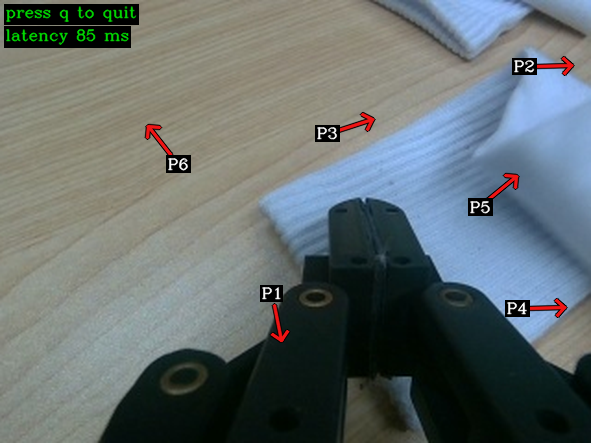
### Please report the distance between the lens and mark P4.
about 96 millimeters

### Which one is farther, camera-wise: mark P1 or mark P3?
mark P3

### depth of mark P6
about 145 millimeters

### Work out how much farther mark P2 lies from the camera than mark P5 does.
about 44 millimeters

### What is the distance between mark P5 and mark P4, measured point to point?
about 36 millimeters

